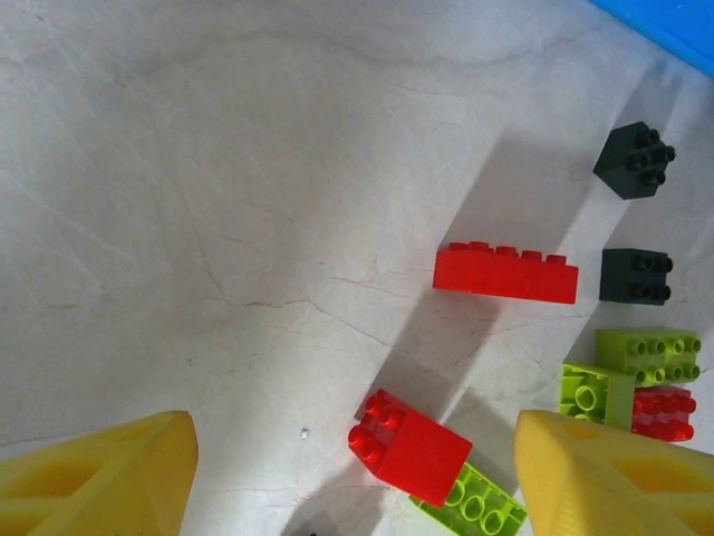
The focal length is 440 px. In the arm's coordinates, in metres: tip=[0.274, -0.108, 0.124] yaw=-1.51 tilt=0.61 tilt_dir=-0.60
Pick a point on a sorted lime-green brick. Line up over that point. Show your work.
Sorted lime-green brick: pixel (658, 356)
Spot straight below the gripper: (256, 354)
Gap right in the picture ≈ 0.232 m
Gap up in the picture ≈ -0.015 m
Picture right, in the arm's axes = (cos(yaw), sin(yaw)) = (cos(-1.51), sin(-1.51)) = (0.061, -0.998)
Picture up, in the arm's axes = (-sin(yaw), cos(yaw)) = (0.998, 0.061)
Move = gap right × picture right + gap up × picture up = 0.232 × (0.061, -0.998) + (-0.015) × (0.998, 0.061) = (-0.001, -0.232) m
Target = tip + move = (0.274, -0.108) + (-0.001, -0.232) = (0.273, -0.340) m
Distance to move = √((-0.001)² + (-0.232)²) = 0.232 m
Lined up to begin with (within 0.02 m)? 0.232 ≥ 0.02, so no
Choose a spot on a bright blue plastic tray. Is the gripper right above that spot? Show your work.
Bright blue plastic tray: pixel (681, 27)
Spot straight below the gripper: (256, 354)
Gap right in the picture ≈ 0.221 m
Gap up in the picture ≈ 0.167 m
Picture right, in the arm's axes = (cos(yaw), sin(yaw)) = (cos(-1.51), sin(-1.51)) = (0.061, -0.998)
Picture up, in the arm's axes = (-sin(yaw), cos(yaw)) = (0.998, 0.061)
Move = gap right × picture right + gap up × picture up = 0.221 × (0.061, -0.998) + 0.167 × (0.998, 0.061) = (0.180, -0.210) m
Target = tip + move = (0.274, -0.108) + (0.180, -0.210) = (0.454, -0.318) m
Distance to move = √(0.180² + (-0.210)²) = 0.277 m
Lined up (within 0.02 m)? 0.277 ≥ 0.02, so no
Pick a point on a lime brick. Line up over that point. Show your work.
Lime brick: pixel (598, 395)
Spot straight below the gripper: (256, 354)
Gap right in the picture ≈ 0.178 m
Gap up in the picture ≈ -0.032 m
Picture right, in the arm's axes = (cos(yaw), sin(yaw)) = (cos(-1.51), sin(-1.51)) = (0.061, -0.998)
Picture up, in the arm's axes = (-sin(yaw), cos(yaw)) = (0.998, 0.061)
Move = gap right × picture right + gap up × picture up = 0.178 × (0.061, -0.998) + (-0.032) × (0.998, 0.061) = (-0.021, -0.180) m
Target = tip + move = (0.274, -0.108) + (-0.021, -0.180) = (0.253, -0.288) m
Distance to move = √((-0.021)² + (-0.180)²) = 0.181 m
Lined up to begin with (within 0.02 m)? 0.181 ≥ 0.02, so no
